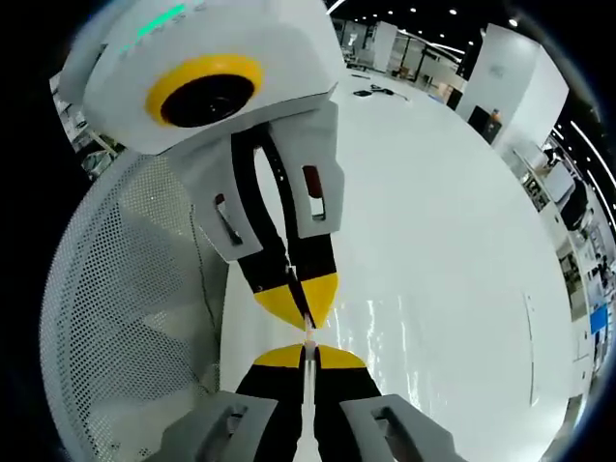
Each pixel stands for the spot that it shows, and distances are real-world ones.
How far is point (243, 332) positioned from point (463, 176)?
0.618 m

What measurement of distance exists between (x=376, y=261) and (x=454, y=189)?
31.4 centimetres

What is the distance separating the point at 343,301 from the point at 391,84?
4.639ft

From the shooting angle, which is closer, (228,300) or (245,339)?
(245,339)

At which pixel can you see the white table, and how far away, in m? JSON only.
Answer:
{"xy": [443, 212], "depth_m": 0.327}

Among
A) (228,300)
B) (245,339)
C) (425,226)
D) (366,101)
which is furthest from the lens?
(366,101)

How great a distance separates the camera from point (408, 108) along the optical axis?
696 millimetres

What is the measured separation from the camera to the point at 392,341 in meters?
0.193

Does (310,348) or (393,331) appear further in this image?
(393,331)

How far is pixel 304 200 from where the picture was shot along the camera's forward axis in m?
0.094

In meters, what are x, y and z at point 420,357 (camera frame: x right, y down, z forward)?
(0.136, 0.149, 0.182)

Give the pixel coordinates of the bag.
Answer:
(308, 335)

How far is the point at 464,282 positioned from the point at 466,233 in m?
0.114

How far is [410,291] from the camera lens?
0.760 feet

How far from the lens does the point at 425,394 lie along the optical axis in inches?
6.02

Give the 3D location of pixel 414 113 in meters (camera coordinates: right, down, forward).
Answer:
(0.442, -0.506, 0.668)

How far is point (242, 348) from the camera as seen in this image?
17.6cm

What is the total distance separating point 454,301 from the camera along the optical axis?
0.227 meters

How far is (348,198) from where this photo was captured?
0.310m
